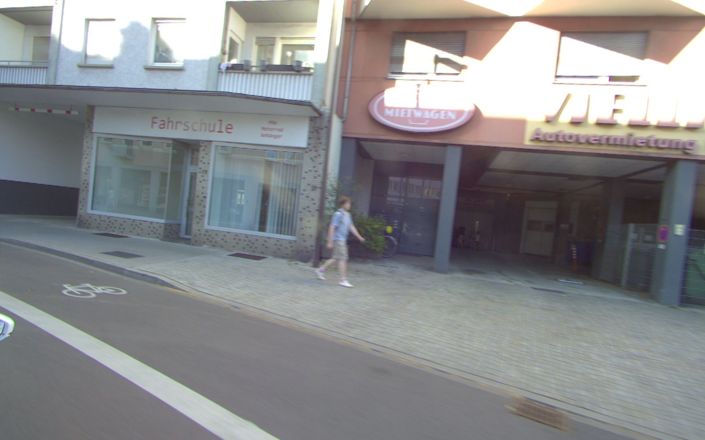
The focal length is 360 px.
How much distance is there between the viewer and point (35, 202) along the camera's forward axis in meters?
14.2

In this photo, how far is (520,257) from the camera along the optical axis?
64.5ft

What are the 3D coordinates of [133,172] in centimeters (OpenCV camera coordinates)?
(-779, -197, 1281)

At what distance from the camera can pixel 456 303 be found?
7.05 metres

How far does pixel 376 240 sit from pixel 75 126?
14.1 metres

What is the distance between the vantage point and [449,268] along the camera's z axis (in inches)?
434

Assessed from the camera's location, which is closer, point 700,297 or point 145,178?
point 700,297

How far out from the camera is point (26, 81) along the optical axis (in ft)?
38.9

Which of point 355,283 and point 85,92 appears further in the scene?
point 85,92

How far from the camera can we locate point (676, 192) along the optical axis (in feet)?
29.6

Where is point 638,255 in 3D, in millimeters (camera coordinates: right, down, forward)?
(8271, 729, 10547)

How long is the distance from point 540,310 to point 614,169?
6.77m

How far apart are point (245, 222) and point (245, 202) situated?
577 mm

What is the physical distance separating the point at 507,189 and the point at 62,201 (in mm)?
20573

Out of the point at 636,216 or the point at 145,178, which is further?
the point at 636,216

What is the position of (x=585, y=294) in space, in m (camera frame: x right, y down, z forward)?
(5.92, 1.61, 9.26)

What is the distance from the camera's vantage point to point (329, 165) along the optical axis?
392 inches

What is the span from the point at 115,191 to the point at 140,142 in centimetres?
197

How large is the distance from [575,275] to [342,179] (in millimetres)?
9598

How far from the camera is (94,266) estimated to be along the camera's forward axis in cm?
728

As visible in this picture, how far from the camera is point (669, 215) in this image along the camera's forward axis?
9.20 meters

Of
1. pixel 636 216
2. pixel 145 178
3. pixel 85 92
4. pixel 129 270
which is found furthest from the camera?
pixel 636 216

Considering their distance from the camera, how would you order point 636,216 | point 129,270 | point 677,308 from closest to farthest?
1. point 129,270
2. point 677,308
3. point 636,216
